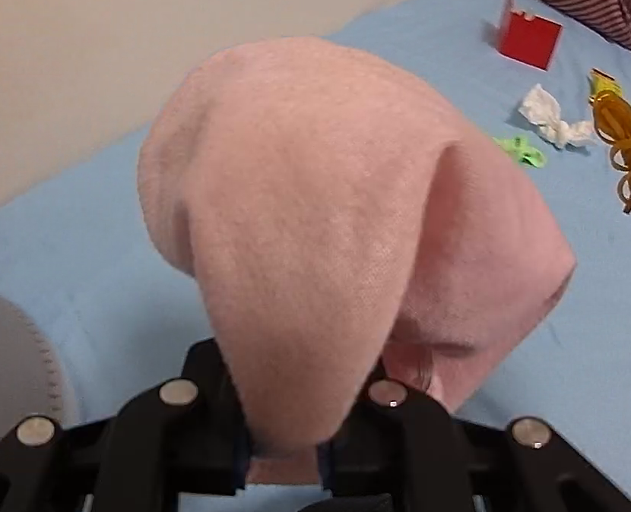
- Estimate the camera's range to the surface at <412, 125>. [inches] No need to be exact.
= 3
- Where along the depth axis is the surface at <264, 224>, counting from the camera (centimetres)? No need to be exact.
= 7
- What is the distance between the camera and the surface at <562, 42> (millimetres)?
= 678
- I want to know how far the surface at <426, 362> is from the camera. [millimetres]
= 104
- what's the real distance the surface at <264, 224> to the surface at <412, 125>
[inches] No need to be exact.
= 1
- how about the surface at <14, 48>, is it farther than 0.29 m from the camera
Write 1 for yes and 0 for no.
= 1
